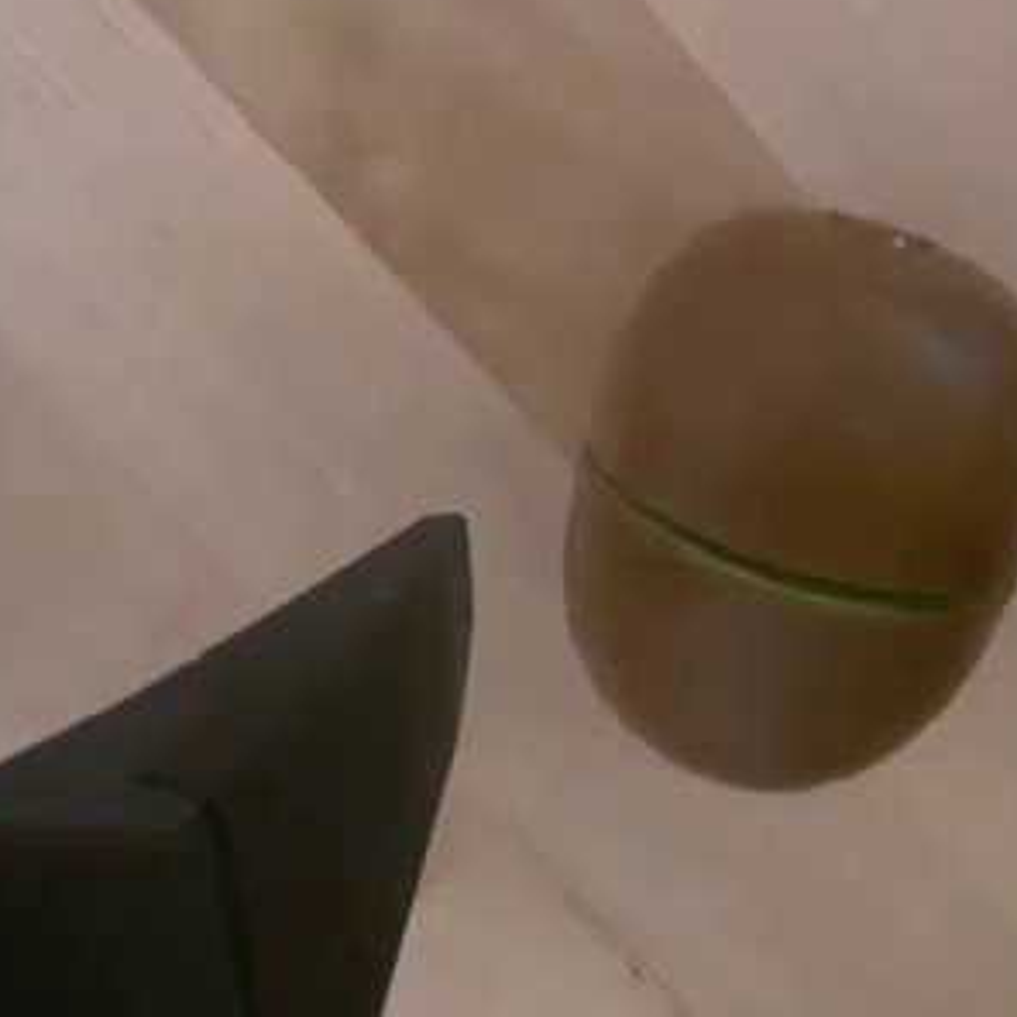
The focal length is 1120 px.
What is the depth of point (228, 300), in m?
0.147
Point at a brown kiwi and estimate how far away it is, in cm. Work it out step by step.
Position in the image: (816, 462)
Edges: (727, 777), (879, 224)
Size in pixels = sqrt((879 - 727)**2 + (777 - 224)**2) = 574 px
Actual size ~ 6.0 cm
Depth = focal length * actual size / size in pixels = 1120 * 6.0 / 574 = 11.7 cm
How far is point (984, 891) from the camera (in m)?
0.166
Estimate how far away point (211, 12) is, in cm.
13.9
